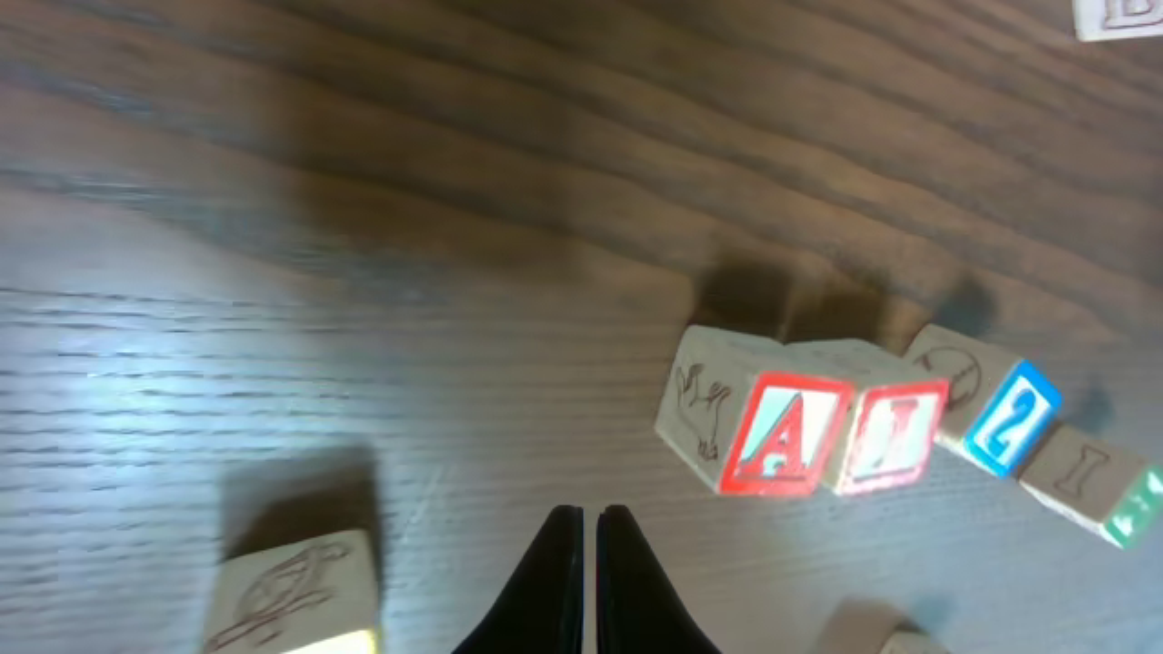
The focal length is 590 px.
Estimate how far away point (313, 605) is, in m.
0.11
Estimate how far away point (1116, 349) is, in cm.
23.0
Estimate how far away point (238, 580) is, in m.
0.12
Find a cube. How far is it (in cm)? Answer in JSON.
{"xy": [1003, 406], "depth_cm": 16.0}
